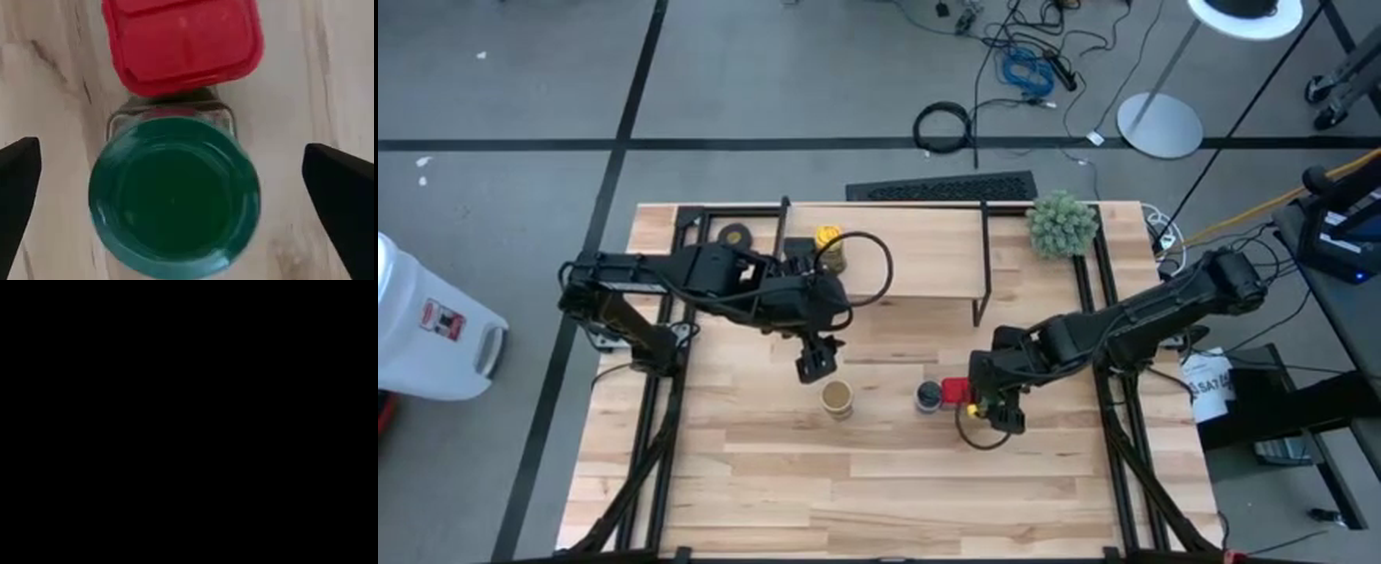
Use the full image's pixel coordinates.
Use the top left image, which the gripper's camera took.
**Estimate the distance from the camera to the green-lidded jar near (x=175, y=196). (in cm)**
9.4 cm

